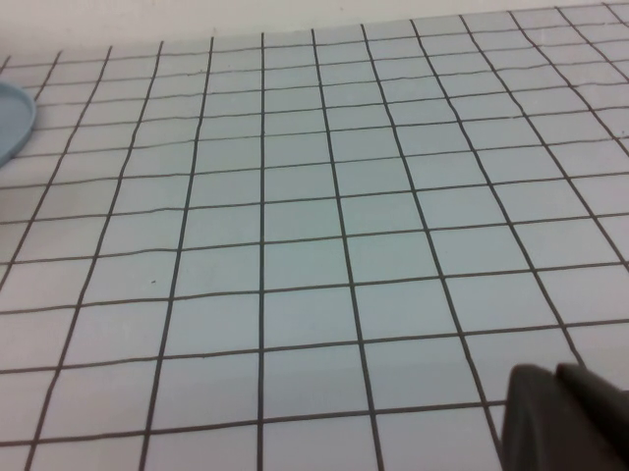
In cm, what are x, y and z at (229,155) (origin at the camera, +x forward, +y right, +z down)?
(40.3, -5.2, -6.0)

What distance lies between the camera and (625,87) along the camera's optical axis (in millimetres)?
453

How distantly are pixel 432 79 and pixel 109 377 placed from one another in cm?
33.6

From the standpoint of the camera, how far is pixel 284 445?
24.2 cm

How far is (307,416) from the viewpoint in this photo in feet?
0.826

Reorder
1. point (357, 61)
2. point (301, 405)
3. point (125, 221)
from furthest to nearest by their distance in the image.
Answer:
1. point (357, 61)
2. point (125, 221)
3. point (301, 405)

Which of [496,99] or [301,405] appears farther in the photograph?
[496,99]

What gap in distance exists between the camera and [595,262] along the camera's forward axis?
0.315 meters

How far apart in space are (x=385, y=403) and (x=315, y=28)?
0.402 meters

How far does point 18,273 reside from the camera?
32.3 centimetres

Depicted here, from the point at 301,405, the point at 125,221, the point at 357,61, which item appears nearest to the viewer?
the point at 301,405

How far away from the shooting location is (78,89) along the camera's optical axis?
1.571 ft

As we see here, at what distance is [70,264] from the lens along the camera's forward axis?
32.7 cm

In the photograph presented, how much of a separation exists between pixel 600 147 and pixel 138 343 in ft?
1.036

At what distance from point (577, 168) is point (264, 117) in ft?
0.707

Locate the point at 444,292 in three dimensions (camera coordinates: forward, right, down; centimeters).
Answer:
(30.2, 7.0, 2.5)

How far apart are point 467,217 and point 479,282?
5.3cm

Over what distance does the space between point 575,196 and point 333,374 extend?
19.4 centimetres

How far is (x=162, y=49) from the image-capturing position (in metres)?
0.532

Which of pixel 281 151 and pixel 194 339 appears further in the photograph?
pixel 281 151

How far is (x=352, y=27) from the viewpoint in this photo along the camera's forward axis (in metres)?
0.553

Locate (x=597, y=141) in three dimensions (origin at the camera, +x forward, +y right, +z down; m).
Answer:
(0.400, 0.194, -0.068)

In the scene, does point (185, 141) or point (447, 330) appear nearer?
point (447, 330)
